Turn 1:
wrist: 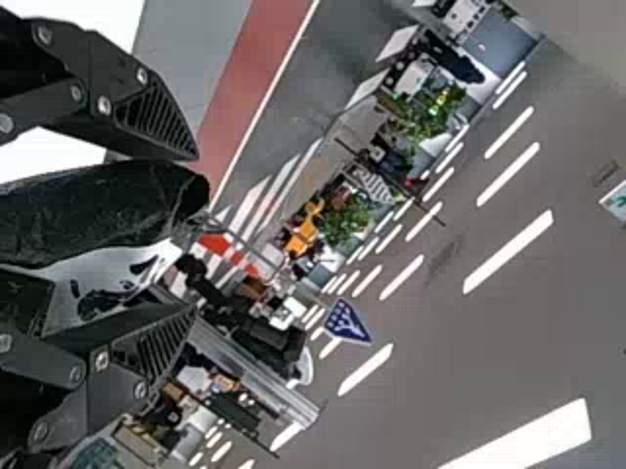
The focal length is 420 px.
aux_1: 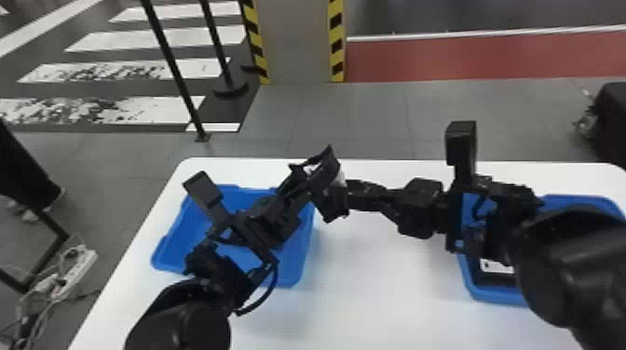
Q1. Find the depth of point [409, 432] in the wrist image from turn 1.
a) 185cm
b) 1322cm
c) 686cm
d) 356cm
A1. d) 356cm

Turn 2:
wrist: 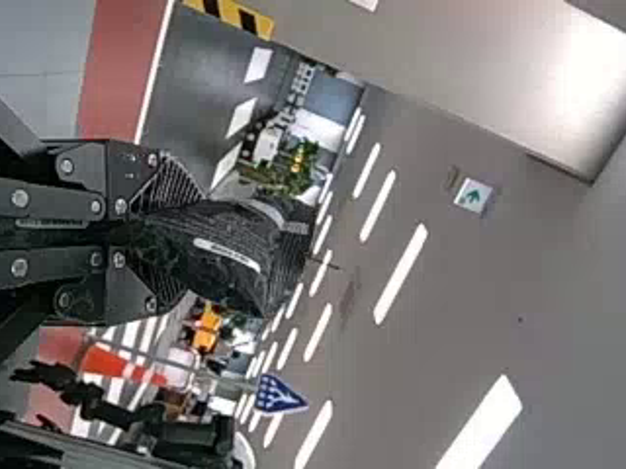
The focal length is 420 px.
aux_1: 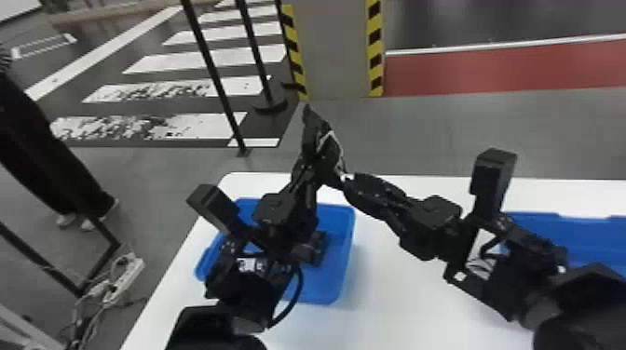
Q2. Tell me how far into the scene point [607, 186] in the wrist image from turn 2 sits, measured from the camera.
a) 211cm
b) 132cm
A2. a) 211cm

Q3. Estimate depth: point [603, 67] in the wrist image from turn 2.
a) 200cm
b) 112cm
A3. a) 200cm

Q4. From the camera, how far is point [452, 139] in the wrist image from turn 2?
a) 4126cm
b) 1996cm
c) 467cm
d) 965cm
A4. c) 467cm

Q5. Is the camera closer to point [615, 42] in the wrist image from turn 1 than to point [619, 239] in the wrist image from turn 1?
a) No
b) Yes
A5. b) Yes

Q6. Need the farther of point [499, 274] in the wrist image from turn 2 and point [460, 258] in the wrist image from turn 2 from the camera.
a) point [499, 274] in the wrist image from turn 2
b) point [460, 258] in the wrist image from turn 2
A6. b) point [460, 258] in the wrist image from turn 2

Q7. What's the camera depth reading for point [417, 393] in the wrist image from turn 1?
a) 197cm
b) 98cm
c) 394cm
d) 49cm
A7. c) 394cm

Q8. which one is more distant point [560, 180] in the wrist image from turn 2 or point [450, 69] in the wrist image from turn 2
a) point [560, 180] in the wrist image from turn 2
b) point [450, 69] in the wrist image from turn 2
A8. a) point [560, 180] in the wrist image from turn 2

